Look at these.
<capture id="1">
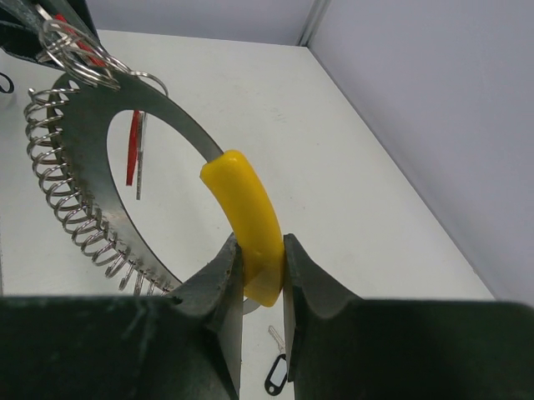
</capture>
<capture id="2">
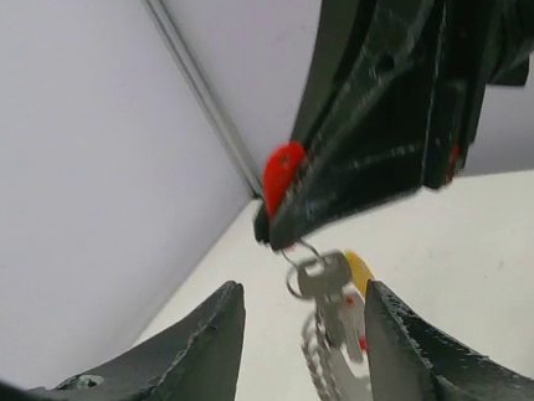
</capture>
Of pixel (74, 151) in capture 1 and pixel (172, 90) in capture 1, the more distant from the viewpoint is pixel (172, 90) in capture 1.
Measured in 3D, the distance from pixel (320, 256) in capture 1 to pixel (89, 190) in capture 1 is 41.3cm.
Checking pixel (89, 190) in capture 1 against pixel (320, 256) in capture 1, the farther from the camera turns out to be pixel (320, 256) in capture 1.
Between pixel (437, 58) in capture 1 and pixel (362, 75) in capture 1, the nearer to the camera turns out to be pixel (437, 58) in capture 1.
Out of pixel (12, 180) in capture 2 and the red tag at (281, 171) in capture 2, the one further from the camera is pixel (12, 180) in capture 2.
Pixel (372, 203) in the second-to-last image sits 61.9cm from the camera.
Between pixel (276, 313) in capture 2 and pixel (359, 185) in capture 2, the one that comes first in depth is pixel (359, 185) in capture 2.
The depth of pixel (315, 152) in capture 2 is 18.7cm.
